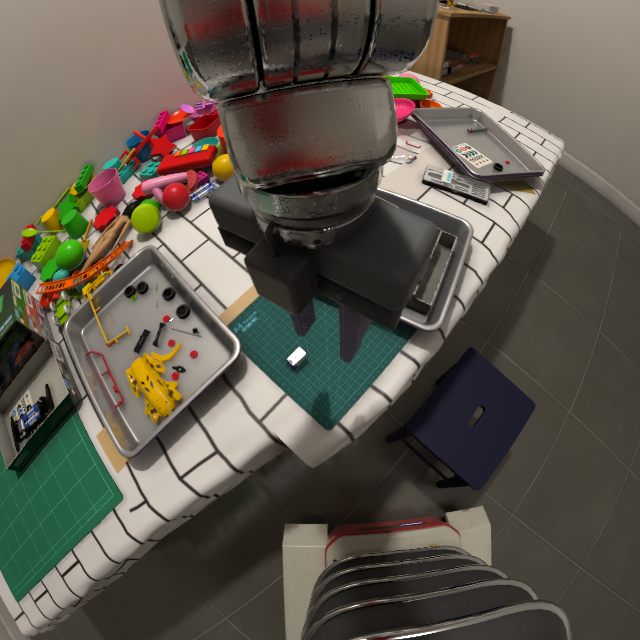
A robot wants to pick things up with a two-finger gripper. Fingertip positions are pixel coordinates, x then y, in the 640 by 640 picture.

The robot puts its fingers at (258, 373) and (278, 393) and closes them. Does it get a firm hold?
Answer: No

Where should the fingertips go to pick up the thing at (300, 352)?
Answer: [[286, 350], [307, 370]]

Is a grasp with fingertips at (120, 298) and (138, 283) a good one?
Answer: Yes

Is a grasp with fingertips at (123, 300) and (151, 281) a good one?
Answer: Yes

